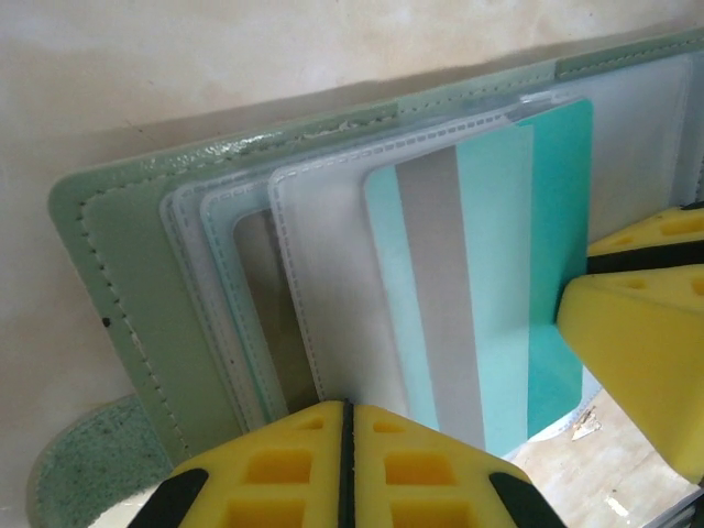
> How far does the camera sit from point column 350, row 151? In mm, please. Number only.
75
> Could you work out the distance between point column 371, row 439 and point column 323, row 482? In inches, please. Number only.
0.6
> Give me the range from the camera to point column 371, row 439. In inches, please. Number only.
2.9
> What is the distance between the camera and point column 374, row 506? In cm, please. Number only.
5.6
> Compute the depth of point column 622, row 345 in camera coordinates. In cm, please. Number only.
8.9
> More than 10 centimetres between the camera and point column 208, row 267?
no
